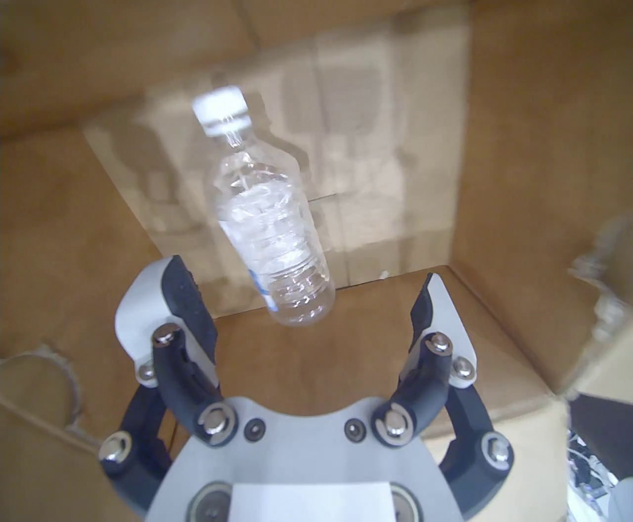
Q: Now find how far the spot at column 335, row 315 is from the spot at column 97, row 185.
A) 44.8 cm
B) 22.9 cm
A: B
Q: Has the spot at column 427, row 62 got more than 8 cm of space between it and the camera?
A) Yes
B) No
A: A
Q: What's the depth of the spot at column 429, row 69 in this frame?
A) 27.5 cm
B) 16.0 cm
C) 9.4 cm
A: B
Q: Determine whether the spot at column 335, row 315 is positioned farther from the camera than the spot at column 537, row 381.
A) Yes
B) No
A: A
